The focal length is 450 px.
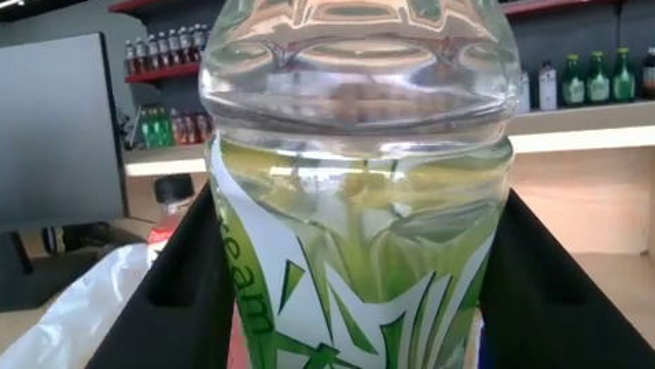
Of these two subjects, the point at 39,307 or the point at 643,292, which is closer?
the point at 643,292

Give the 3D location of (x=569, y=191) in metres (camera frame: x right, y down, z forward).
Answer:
(0.294, 0.009, 0.548)

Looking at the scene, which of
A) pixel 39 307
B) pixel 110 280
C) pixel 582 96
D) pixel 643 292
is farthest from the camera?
pixel 582 96

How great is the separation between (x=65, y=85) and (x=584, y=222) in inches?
29.18

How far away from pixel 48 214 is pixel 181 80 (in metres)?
1.680

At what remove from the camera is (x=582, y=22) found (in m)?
1.815

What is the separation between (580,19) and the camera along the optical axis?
5.950 ft

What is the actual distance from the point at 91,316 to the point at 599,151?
54.0 cm

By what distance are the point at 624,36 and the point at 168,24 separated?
202.4 centimetres

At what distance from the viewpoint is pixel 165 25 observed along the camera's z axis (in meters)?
2.222

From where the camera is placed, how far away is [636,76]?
175.6 cm

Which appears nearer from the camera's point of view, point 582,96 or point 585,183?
point 585,183

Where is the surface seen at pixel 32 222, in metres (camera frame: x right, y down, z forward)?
(-0.463, 0.061, 0.689)

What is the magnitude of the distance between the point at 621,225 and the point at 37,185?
81.5 cm

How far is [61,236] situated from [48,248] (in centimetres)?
3.1

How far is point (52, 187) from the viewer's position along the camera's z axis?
2.217 feet

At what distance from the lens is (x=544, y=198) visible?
22.11 inches

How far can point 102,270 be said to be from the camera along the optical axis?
33.5 centimetres

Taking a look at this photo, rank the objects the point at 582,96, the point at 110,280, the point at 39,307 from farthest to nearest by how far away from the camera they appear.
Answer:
1. the point at 582,96
2. the point at 39,307
3. the point at 110,280

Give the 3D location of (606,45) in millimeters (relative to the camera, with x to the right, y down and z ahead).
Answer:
(1121, -558, 1812)

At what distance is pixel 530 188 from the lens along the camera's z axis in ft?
1.849

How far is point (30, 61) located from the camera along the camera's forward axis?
0.664 m

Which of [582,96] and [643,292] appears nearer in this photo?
[643,292]
